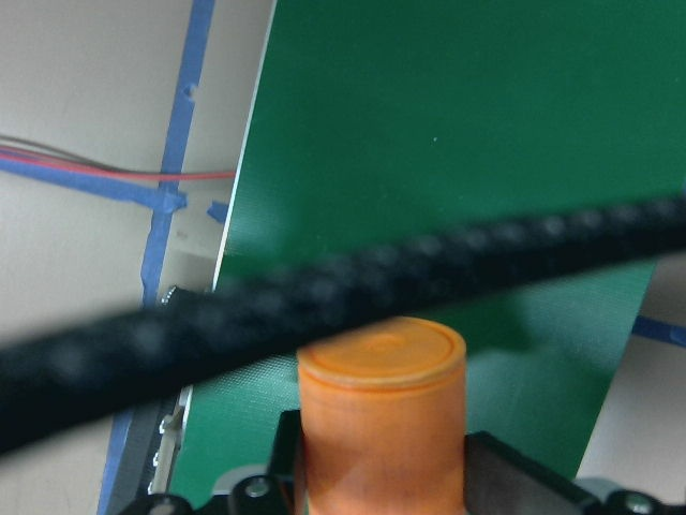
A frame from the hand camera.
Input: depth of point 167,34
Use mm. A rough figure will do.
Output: ~232 millimeters
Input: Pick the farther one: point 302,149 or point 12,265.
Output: point 12,265
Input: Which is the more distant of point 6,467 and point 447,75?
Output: point 6,467
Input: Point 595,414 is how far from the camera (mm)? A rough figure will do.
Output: ~181 millimeters
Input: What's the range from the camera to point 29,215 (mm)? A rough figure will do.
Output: ~250 millimeters
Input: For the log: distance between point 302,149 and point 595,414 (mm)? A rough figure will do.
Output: ~142 millimeters
